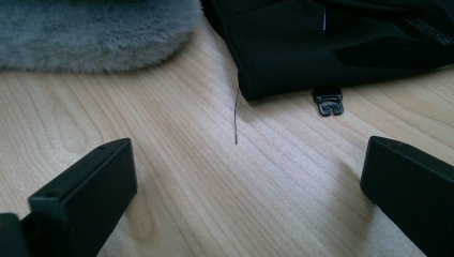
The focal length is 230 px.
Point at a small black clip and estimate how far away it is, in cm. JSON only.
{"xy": [327, 96], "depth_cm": 11.5}
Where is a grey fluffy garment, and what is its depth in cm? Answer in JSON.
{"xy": [79, 35], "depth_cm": 11.2}
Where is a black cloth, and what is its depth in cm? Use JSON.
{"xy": [306, 45], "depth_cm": 11.9}
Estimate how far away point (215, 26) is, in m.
0.136
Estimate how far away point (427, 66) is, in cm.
12.0
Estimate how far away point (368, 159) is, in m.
0.080
